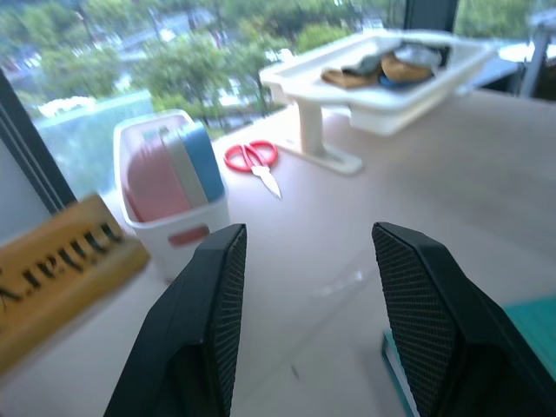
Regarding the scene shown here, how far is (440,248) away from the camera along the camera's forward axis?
0.078m

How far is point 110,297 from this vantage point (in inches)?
14.41

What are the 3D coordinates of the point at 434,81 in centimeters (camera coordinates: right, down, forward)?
(21.0, -17.2, 45.5)

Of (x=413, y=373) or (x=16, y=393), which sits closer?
(x=413, y=373)

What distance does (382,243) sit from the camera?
0.097m

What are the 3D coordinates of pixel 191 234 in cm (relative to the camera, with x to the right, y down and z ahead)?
(-8.3, 2.4, 32.9)

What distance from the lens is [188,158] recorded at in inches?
12.84

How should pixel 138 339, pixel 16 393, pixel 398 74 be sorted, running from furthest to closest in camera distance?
pixel 398 74, pixel 16 393, pixel 138 339

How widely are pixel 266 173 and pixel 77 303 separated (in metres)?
0.301

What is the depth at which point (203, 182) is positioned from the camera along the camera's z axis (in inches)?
12.95

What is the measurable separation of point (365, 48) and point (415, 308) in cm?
65.7

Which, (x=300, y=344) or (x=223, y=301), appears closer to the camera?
(x=223, y=301)

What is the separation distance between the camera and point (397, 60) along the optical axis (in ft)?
1.649

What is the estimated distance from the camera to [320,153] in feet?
1.806

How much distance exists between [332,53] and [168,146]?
393 millimetres

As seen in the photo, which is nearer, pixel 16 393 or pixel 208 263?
pixel 208 263

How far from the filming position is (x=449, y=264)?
0.239ft

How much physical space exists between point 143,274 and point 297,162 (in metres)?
0.290

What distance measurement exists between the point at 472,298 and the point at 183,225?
11.02 inches

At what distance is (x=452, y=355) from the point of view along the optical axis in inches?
2.42

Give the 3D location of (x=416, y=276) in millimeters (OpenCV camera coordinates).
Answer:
(30, 15, 74)

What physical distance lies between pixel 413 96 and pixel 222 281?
16.13 inches

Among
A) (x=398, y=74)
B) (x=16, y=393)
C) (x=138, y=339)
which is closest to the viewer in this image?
(x=138, y=339)
